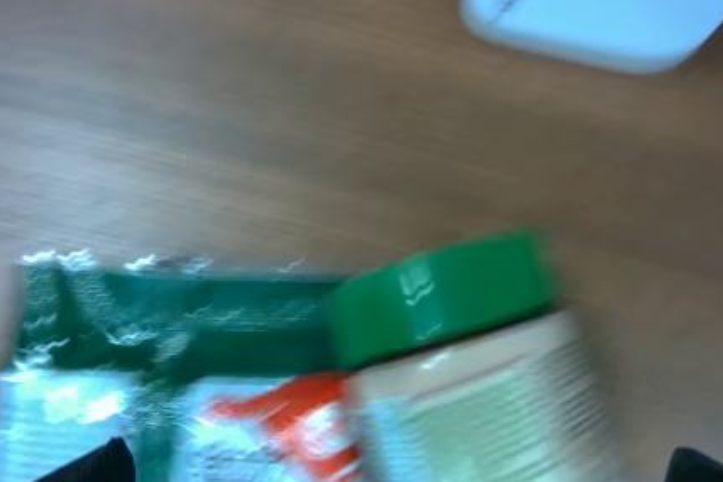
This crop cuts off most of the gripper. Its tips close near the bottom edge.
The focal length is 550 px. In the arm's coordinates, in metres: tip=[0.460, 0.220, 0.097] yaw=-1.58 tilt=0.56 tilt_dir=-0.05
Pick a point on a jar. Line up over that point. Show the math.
Jar: at (476, 398)
Going straight down, the gripper lands at: (393, 429)
Gap right in the picture ≈ 0.021 m
Gap up in the picture ≈ 0.009 m
Picture right, in the arm's axes = (cos(yaw), sin(yaw)) = (cos(-1.58), sin(-1.58)) = (-0.009, -1.000)
Picture up, in the arm's axes = (-sin(yaw), cos(yaw)) = (1.000, -0.009)
Move = gap right × picture right + gap up × picture up = 0.021 × (-0.009, -1.000) + 0.009 × (1.000, -0.009) = (0.009, -0.021) m
Target = tip + move = (0.460, 0.220) + (0.009, -0.021) = (0.469, 0.199) m
Distance to move = √(0.009² + (-0.021)²) = 0.023 m
Lined up to begin with (within 0.02 m)? 0.023 ≥ 0.02, so no
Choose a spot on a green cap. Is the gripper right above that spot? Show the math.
Green cap: at (468, 288)
Going straight down, the gripper lands at: (393, 429)
Gap right in the picture ≈ 0.020 m
Gap up in the picture ≈ 0.037 m
Picture right, in the arm's axes = (cos(yaw), sin(yaw)) = (cos(-1.58), sin(-1.58)) = (-0.009, -1.000)
Picture up, in the arm's axes = (-sin(yaw), cos(yaw)) = (1.000, -0.009)
Move = gap right × picture right + gap up × picture up = 0.020 × (-0.009, -1.000) + 0.037 × (1.000, -0.009) = (0.037, -0.020) m
Target = tip + move = (0.460, 0.220) + (0.037, -0.020) = (0.497, 0.200) m
Distance to move = √(0.037² + (-0.020)²) = 0.042 m
Lined up (within 0.02 m)? 0.042 ≥ 0.02, so no
